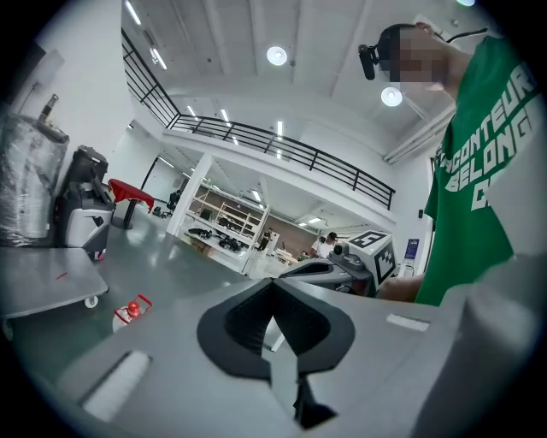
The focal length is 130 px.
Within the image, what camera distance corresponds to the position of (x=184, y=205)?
2.817 meters

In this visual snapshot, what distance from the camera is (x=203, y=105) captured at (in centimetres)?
498.3

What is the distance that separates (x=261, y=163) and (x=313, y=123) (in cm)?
240.4

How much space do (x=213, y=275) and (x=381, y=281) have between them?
2.489 meters

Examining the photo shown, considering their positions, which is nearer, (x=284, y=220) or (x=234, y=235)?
(x=234, y=235)

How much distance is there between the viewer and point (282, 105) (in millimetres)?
3881

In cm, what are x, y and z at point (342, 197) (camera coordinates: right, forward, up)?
(161.9, 278.2, 45.3)

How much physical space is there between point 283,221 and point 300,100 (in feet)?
17.880

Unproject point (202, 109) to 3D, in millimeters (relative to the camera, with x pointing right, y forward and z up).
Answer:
(-3701, 5203, 5728)

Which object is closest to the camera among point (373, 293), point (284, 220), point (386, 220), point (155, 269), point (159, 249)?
point (373, 293)

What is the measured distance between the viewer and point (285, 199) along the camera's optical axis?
192.96 inches

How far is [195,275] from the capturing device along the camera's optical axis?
1780 millimetres

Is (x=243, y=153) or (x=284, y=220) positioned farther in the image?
(x=284, y=220)

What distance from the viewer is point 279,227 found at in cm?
687.9

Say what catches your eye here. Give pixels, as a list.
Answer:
- jug (131, 311)

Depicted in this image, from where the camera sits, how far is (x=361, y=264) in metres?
0.168

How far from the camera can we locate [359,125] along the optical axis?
315.7 centimetres

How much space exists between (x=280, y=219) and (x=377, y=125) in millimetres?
5761
